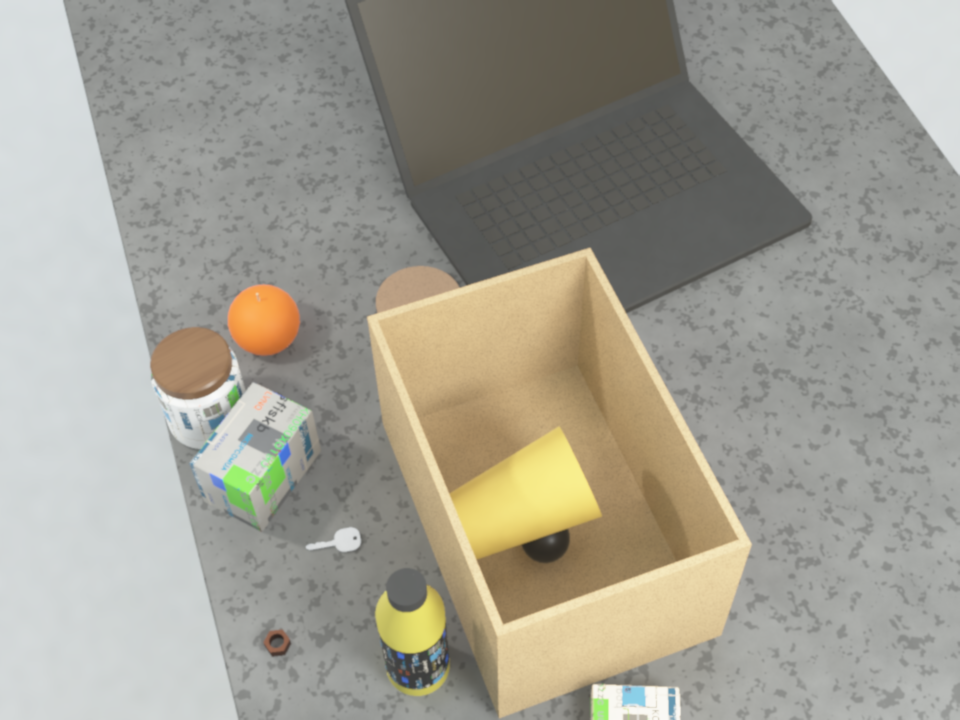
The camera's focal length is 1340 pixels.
- direct distance the cup @ x=525, y=497–point x=468, y=315 (m): 0.170
- point x=288, y=439 depth (m): 1.158
- distance camera to the cup @ x=525, y=497 (m): 1.079
